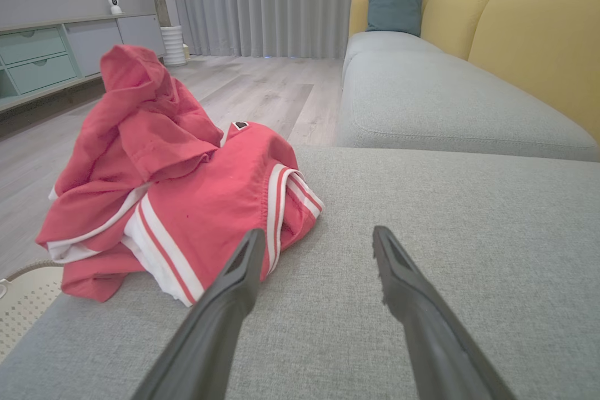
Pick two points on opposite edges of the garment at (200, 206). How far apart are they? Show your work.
Real size ≈ 17.4 cm
Endpoints: (70, 157), (294, 242)
Apparent size = √((294 − 70)² + (242 − 157)²) = 240 px
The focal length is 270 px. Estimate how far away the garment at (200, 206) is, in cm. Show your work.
Distance = focal length × real size ÷ apparent size = 270 × 17.4 ÷ 240 = 19.6 cm
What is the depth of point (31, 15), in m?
1.653
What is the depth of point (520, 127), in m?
0.555
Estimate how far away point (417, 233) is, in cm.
24.5
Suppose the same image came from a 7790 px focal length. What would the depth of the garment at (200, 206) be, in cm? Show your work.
Distance = focal length × real size ÷ apparent size = 7790 × 17.4 ÷ 240 = 564.8 cm
